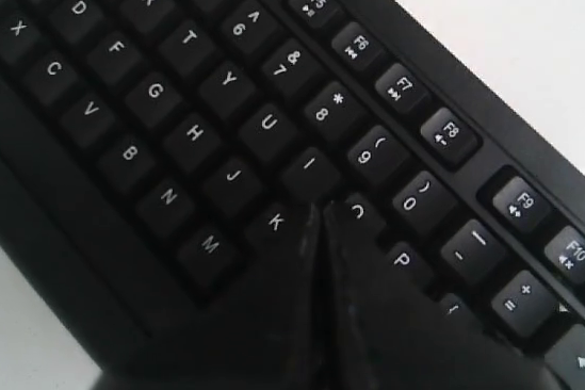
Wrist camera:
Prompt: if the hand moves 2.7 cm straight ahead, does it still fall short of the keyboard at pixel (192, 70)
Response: yes

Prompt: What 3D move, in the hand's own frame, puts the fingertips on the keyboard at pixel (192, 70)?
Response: left 39 mm, up 31 mm and forward 60 mm

